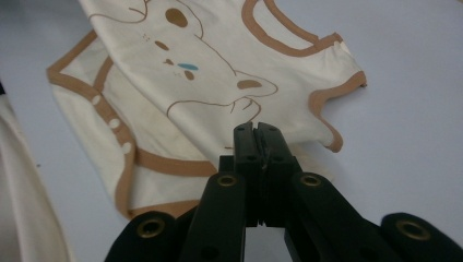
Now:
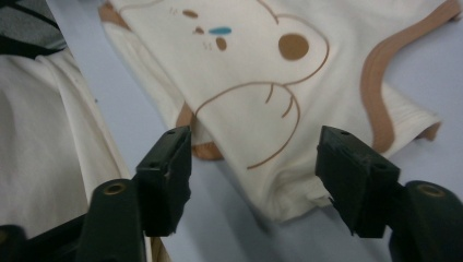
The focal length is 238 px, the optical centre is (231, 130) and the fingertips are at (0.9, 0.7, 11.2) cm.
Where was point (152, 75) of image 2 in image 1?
[96, 141]
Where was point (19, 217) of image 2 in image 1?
out of view
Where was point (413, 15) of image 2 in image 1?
[337, 79]
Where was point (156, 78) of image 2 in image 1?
[100, 143]
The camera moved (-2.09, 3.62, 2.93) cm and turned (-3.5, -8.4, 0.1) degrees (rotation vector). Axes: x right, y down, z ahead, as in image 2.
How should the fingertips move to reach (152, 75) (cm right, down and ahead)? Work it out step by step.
Match in image 1: (96, 141)
Lens distortion: small
Corrected for the turn = (96, 141) rotated by (3.5, 8.4, -0.1) degrees = (139, 126)
Parallax in y = 126 − 75 = 51 px
Pixels from centre = 126 − 130 = -4 px
Depth = (focal length × move down − pixels from centre × move ahead) ÷ parallax = (238 × 3.62 − (-4) × 2.93) ÷ 51 = (861.56 − (-11.72)) ÷ 51 = 873.28 ÷ 51 = 17.1 cm
Right of the camera = (x − centre x) × depth ÷ focal length = (152 − 231) × 17.1 ÷ 238 = -5.7 cm
Down from the camera = (y − centre y) × depth ÷ focal length = (75 − 130) × 17.1 ÷ 238 = -4.0 cm
Offset = (right, down, depth) − fingertips = (-5.7, -4.0, 17.1) − (0.9, 0.7, 11.2) = (-6.6, -4.7, 5.9) cm
Would closing now pinch that exact spot? no
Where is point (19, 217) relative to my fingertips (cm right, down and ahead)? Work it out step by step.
Match in image 1: out of view, so can't triangulate
Depth by eye ≈ 12.9 cm
Right of the camera = (x − centre x) × depth ÷ focal length = (19 − 231) × 12.9 ÷ 238 = -11.5 cm
Down from the camera = (y − centre y) × depth ÷ focal length = (217 − 130) × 12.9 ÷ 238 = 4.7 cm
Offset = (right, down, depth) − fingertips = (-11.5, 4.7, 12.9) − (0.9, 0.7, 11.2) = (-12.4, 4.0, 1.7) cm
Would closing now pinch that exact spot? no
